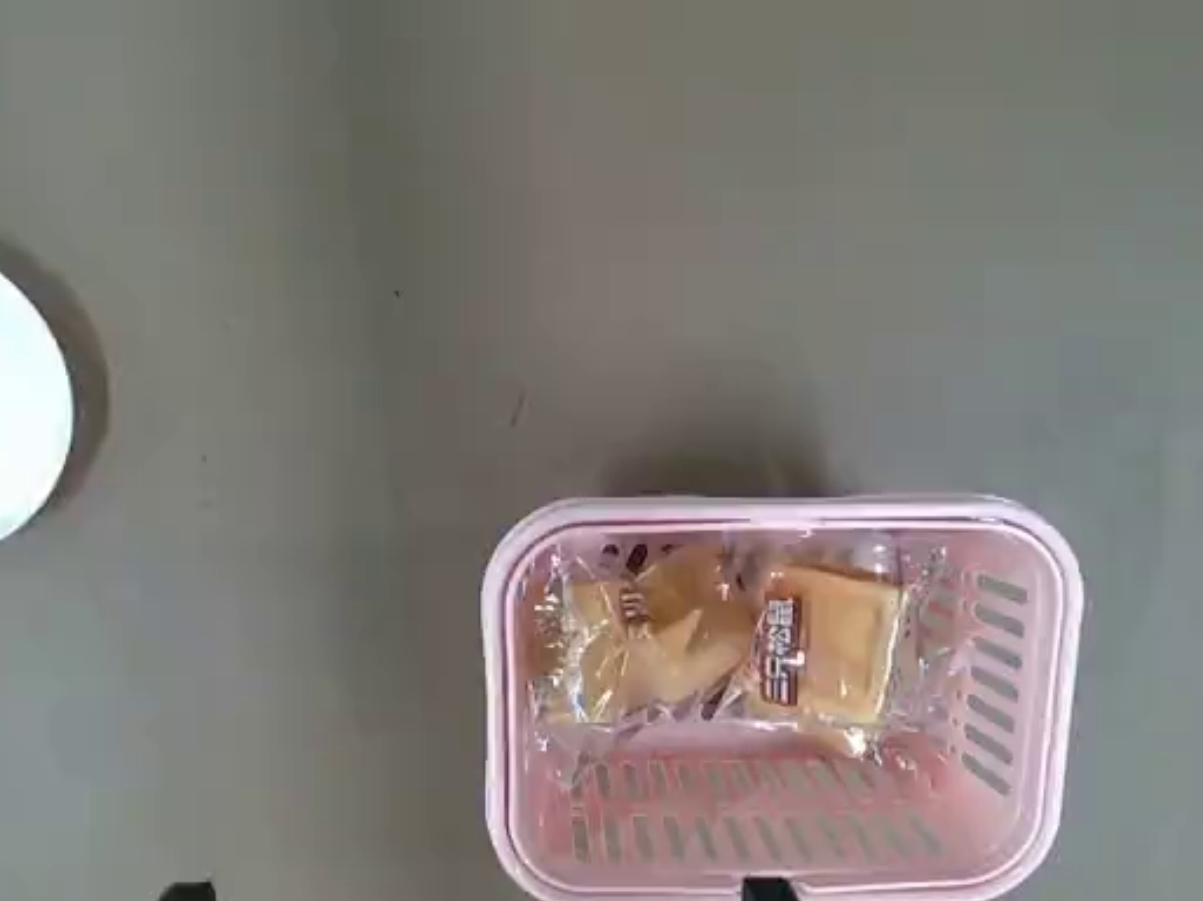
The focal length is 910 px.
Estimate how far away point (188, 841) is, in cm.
60.0
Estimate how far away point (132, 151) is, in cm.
52.4
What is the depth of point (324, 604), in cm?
57.2
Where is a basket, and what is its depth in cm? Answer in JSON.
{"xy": [772, 836], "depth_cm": 48.7}
